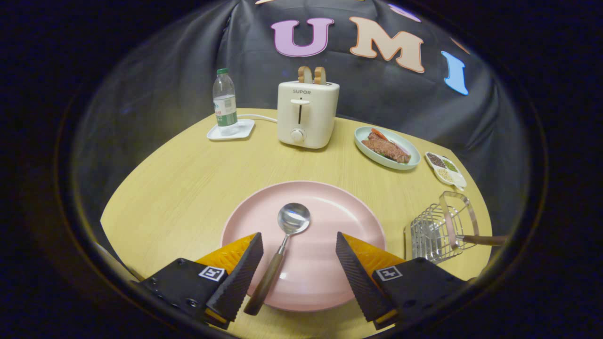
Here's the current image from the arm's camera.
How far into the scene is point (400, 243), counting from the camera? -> 7.4 inches.
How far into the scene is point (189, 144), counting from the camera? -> 14.0 inches.
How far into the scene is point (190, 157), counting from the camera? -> 12.2 inches.
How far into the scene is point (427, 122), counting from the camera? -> 19.6 inches.
